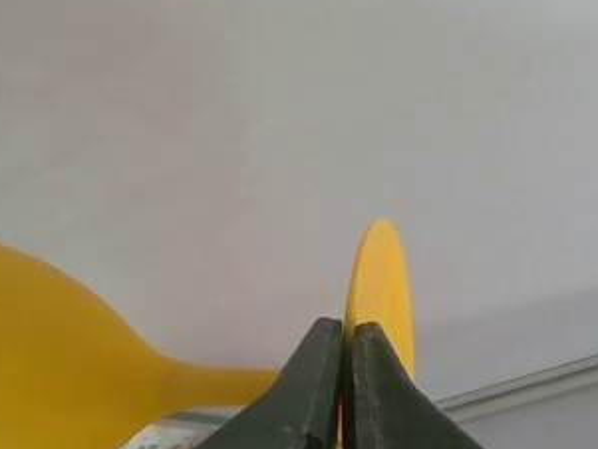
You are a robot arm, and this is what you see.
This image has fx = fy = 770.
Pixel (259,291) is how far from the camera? 50.8 cm.
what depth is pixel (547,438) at 89.9 cm.
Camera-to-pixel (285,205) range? 40.0 cm.
